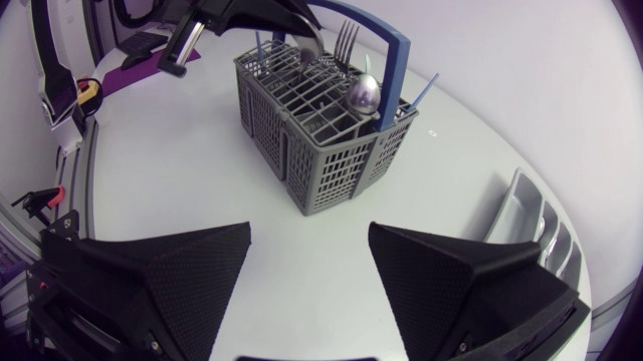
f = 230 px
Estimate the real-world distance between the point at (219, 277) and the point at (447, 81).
I get 74.7 centimetres.
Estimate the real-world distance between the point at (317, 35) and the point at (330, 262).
I get 22.6 centimetres.
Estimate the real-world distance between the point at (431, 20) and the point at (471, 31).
I get 13.4 centimetres.
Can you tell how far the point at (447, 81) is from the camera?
Approximately 58.0 centimetres.
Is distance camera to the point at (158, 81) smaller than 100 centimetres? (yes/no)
Yes
